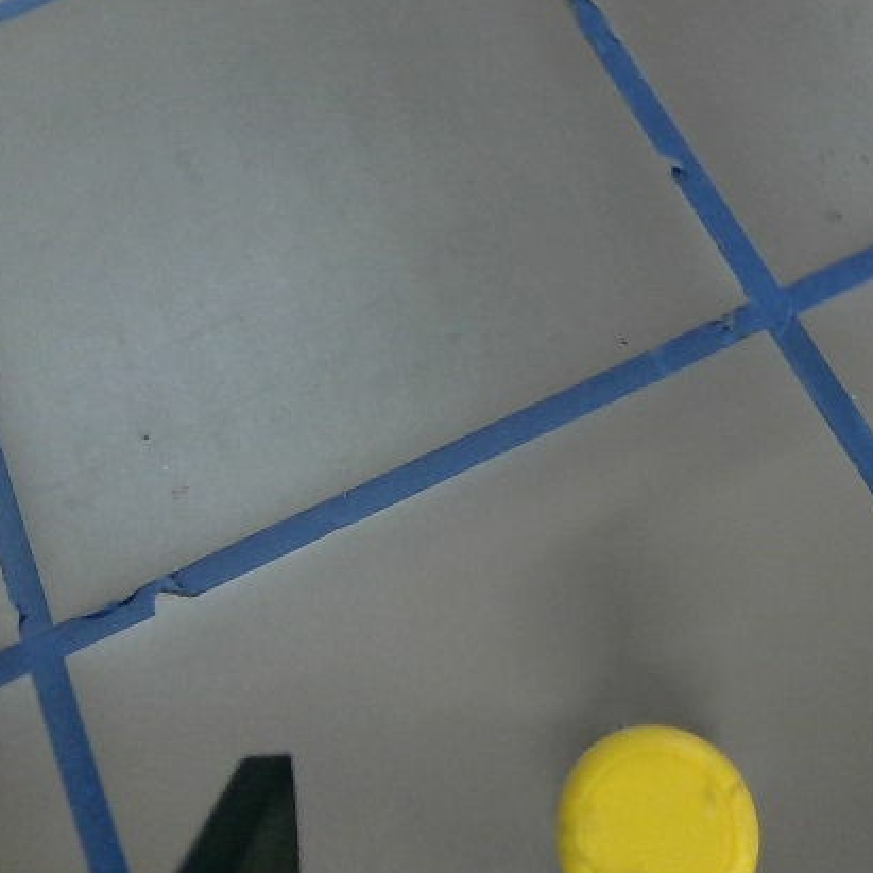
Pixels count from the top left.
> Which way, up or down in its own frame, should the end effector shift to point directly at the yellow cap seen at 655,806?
down
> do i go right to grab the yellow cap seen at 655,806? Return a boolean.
True
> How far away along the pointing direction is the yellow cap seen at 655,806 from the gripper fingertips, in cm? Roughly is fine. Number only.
3
